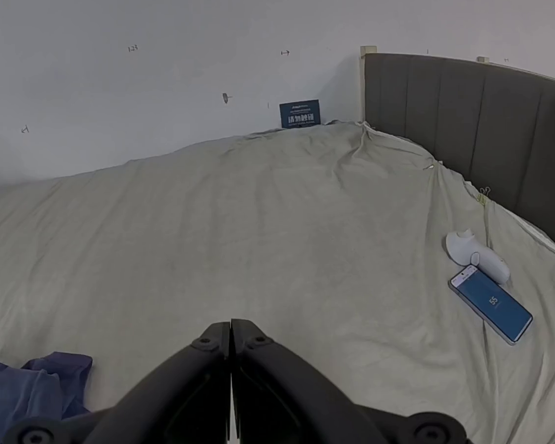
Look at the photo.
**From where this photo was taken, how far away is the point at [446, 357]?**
Close to 300 millimeters.

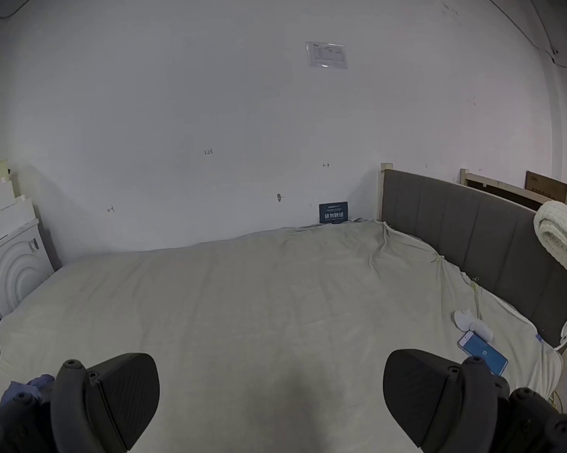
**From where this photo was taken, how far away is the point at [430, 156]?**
Close to 1266 millimeters.

